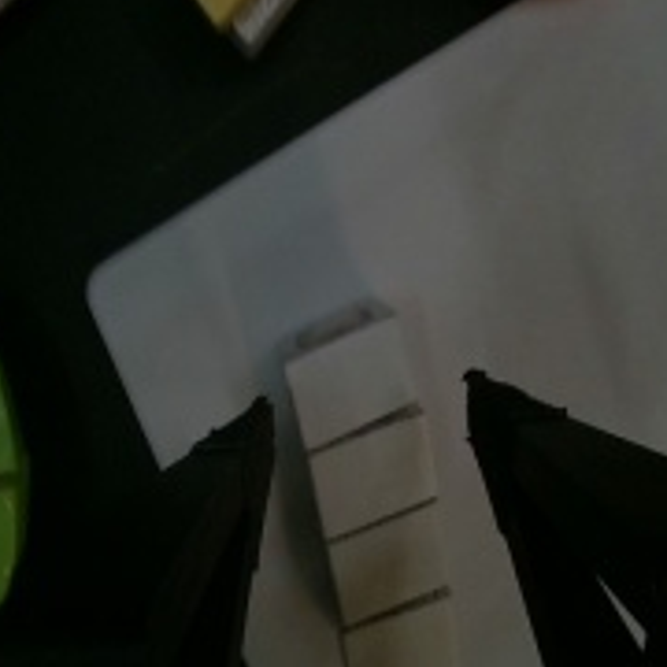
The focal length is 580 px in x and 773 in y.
Depth of point 490,120 from the viewer? Roughly is fine. -> From where the picture was taken, point 490,120 is about 200 mm away.
Say the depth of point 616,205. Roughly is fine. -> The depth at point 616,205 is 205 mm.
Range to point 138,68? Roughly is fine. -> The depth at point 138,68 is 193 mm.
Give me the direct distance from point 216,268 to point 138,68. Roughly is fine. -> The estimated distance from point 138,68 to point 216,268 is 55 mm.
Distance of point 12,38 from the lens? Roughly is fine. -> Relative to the camera, point 12,38 sits at a depth of 190 mm.
What's the depth to point 372,113? Roughly is fine. -> The camera sees point 372,113 at a depth of 198 mm.
Estimate how far point 79,179 lies from point 372,113 in the physical scene. Roughly is fine. -> In the real scene, point 372,113 and point 79,179 are separated by 99 mm, point to point.
